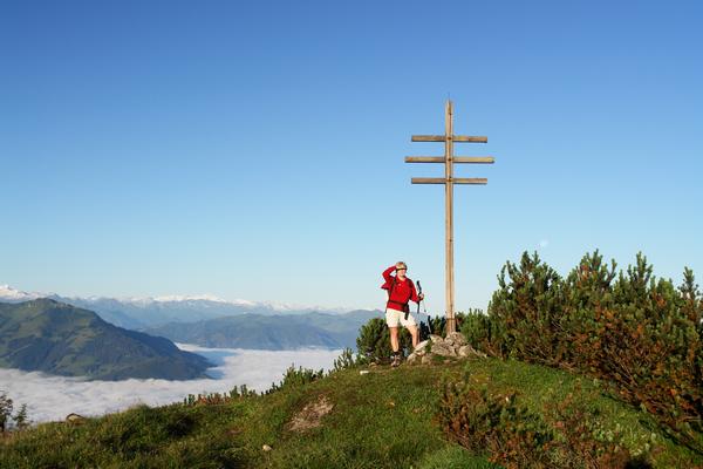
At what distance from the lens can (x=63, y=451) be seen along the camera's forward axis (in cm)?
1047

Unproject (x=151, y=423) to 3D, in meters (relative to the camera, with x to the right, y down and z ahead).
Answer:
(-4.45, 4.21, 13.05)

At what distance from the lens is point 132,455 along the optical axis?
1069 cm

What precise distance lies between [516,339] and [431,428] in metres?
4.60

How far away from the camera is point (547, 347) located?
14.2 metres

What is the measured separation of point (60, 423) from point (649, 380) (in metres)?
12.8

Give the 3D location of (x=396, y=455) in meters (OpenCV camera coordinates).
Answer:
(0.79, 3.89, 10.31)

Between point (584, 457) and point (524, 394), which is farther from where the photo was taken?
point (524, 394)

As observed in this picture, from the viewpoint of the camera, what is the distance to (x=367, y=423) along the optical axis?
12.2 metres

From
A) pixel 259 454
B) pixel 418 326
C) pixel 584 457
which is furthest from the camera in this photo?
pixel 418 326

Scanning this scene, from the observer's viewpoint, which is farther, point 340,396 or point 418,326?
point 418,326

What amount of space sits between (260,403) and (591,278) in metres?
8.75

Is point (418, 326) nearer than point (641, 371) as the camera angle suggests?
No

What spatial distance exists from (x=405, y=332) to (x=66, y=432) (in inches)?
411

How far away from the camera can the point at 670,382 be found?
24.4ft

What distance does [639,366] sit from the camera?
8336 millimetres

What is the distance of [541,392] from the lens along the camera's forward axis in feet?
38.2

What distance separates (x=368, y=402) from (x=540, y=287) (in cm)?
536

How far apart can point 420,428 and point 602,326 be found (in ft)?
14.6

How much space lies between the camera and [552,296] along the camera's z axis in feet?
48.4

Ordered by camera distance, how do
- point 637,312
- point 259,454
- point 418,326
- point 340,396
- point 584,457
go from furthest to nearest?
point 418,326
point 340,396
point 259,454
point 637,312
point 584,457

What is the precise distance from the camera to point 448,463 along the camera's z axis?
840 cm

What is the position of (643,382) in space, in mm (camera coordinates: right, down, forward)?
(3966, 2011, 7953)
